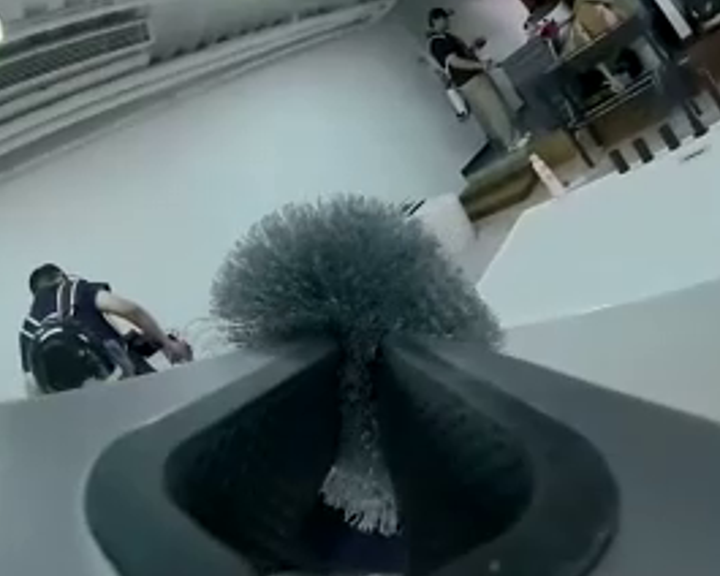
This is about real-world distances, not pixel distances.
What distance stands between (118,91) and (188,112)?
0.699m

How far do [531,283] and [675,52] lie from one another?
2715 mm

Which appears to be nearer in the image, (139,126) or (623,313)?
(623,313)

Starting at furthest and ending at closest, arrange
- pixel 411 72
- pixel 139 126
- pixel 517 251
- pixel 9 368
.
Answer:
pixel 411 72 > pixel 139 126 > pixel 9 368 > pixel 517 251

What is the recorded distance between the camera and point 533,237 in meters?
1.430

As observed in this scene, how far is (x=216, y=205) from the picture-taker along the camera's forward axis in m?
2.912

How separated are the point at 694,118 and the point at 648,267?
61.0cm

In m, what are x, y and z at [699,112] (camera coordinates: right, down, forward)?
(2.302, -0.976, 2.105)

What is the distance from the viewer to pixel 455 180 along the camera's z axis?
13.212 feet

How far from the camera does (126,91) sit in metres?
2.225

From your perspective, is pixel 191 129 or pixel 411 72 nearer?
pixel 191 129

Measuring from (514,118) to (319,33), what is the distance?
2.082 m

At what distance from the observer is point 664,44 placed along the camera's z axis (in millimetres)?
2303

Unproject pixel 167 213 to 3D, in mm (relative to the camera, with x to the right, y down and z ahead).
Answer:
(-1366, -462, 2750)

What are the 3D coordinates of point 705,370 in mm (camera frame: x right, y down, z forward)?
(740, 239, 791)

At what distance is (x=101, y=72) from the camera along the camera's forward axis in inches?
80.23

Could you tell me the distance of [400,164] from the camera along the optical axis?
146.75 inches

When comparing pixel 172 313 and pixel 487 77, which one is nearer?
pixel 172 313

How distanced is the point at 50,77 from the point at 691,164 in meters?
2.969

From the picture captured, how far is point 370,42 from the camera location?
3.670m

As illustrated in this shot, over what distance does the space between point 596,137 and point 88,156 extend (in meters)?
3.949

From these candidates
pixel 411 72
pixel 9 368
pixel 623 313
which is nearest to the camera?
pixel 623 313

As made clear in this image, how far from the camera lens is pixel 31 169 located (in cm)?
230.0
